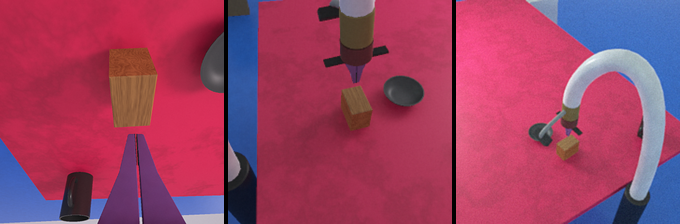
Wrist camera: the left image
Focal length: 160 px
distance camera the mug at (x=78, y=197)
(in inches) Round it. 15 inches
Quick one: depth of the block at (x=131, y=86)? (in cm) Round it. 16 centimetres
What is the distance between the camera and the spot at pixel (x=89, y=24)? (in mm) 178 millimetres
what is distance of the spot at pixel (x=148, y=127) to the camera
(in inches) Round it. 12 inches
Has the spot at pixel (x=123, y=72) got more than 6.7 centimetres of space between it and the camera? yes
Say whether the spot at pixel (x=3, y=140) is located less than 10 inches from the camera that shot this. no
